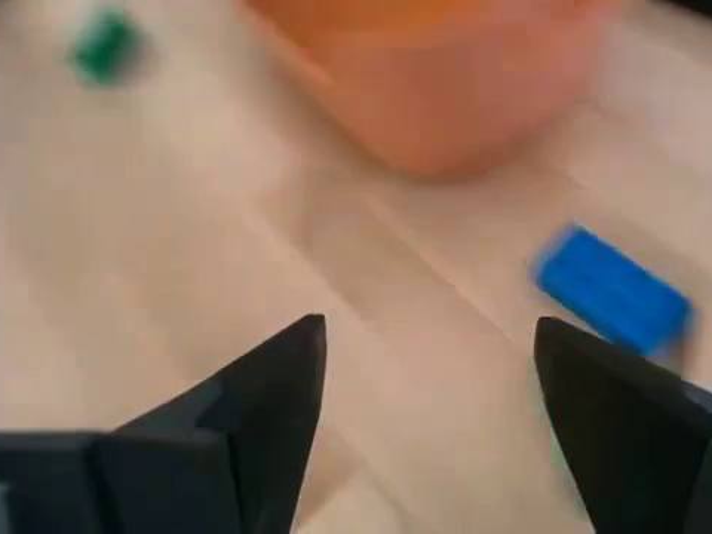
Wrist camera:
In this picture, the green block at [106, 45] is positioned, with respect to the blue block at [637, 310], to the left.
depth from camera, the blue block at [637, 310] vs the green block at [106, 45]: closer
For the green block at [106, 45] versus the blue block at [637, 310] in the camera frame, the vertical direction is up.
